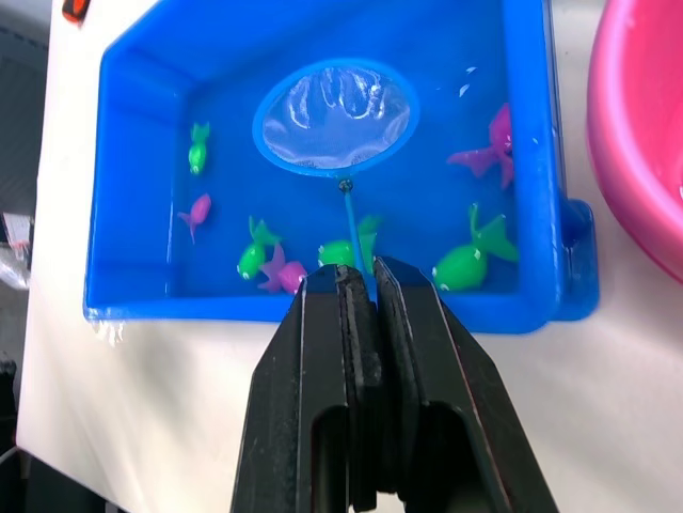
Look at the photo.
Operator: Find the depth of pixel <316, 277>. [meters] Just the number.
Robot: 0.082
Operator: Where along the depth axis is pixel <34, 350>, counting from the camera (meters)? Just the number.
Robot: 0.527
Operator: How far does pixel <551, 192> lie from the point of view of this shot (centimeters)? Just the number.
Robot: 11.5
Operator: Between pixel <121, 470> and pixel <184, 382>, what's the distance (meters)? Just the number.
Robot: 0.125
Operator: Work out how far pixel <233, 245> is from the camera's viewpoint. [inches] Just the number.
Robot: 10.8
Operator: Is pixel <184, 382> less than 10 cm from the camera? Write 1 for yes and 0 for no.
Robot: 0
